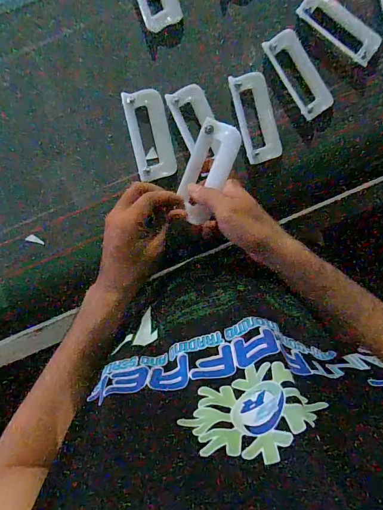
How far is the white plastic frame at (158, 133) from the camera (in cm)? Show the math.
Opposite edges: (139, 90), (159, 179)
Physical size ~ 13.1 cm
Size in the image = sqrt((159 - 139)**2 + (179 - 90)**2) = 91 px
Focal length ~ 340 px
Distance from the camera = focal length * physical size / size in the image = 340 * 13.1 / 91 = 48.9 cm
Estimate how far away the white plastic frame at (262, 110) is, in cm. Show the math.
Opposite edges: (244, 74), (266, 162)
Physical size ~ 12.9 cm
Size in the image = sqrt((266 - 244)**2 + (162 - 74)**2) = 91 px
Distance from the camera = focal length * physical size / size in the image = 340 * 12.9 / 91 = 48.2 cm
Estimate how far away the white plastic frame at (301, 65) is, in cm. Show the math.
Opposite edges: (276, 35), (321, 113)
Physical size ~ 12.7 cm
Size in the image = sqrt((321 - 276)**2 + (113 - 35)**2) = 90 px
Distance from the camera = focal length * physical size / size in the image = 340 * 12.7 / 90 = 48.0 cm
